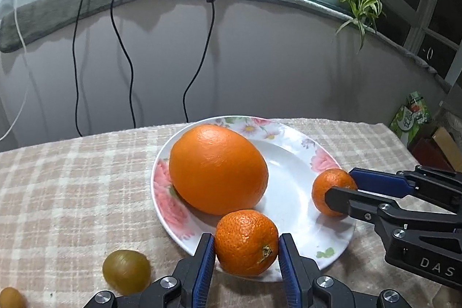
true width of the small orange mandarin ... 3.2 centimeters
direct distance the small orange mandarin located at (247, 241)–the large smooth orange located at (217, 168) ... 5.7 centimeters
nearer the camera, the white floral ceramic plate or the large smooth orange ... The large smooth orange
